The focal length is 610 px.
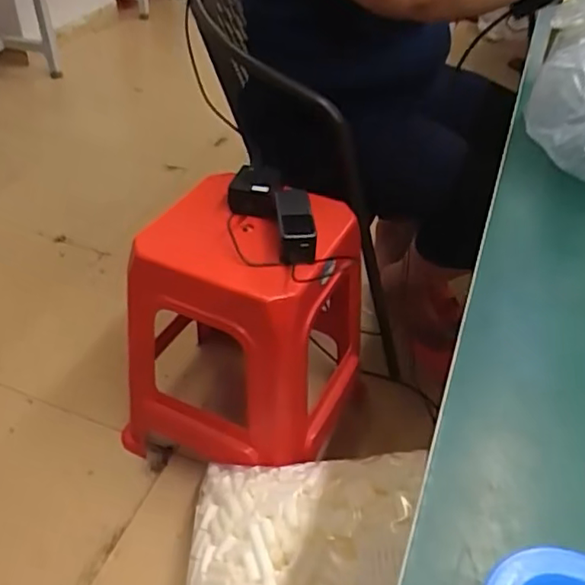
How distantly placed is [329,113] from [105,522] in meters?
0.87

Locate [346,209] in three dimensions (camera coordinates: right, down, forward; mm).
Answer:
(89, -139, 1049)

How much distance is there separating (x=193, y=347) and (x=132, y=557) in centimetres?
56.1

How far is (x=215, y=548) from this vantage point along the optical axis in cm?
87.7

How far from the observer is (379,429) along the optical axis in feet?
4.23

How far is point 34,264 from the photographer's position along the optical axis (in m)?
1.85

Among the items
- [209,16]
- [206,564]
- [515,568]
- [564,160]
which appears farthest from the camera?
[209,16]

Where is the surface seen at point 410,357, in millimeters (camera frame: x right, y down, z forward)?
(265, 148, 1397)

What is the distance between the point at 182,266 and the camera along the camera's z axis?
907 mm

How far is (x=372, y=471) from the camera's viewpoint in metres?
0.91

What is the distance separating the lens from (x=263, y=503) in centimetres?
92.0

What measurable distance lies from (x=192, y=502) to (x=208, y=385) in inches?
16.31

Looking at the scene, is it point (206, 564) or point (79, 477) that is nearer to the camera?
point (206, 564)

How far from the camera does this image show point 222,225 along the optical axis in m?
0.95

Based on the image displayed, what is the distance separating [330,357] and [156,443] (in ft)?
1.52

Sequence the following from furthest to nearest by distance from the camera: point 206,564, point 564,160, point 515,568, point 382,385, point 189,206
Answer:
point 382,385, point 189,206, point 206,564, point 564,160, point 515,568

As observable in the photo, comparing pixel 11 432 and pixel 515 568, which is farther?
pixel 11 432

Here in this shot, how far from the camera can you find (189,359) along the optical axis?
4.904 ft

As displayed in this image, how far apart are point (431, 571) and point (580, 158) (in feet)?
1.47

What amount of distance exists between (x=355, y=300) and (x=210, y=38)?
57.7cm

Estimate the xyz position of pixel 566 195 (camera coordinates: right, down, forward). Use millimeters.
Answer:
(258, -91, 606)

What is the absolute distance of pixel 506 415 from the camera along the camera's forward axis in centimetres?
49.9

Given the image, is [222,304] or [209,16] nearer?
[222,304]
